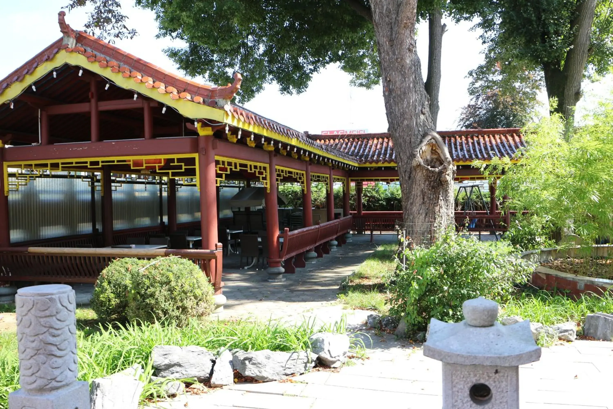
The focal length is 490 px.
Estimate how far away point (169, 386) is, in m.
4.145
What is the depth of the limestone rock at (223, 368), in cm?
441.4
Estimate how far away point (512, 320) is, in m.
5.207
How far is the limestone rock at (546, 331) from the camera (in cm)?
534.0
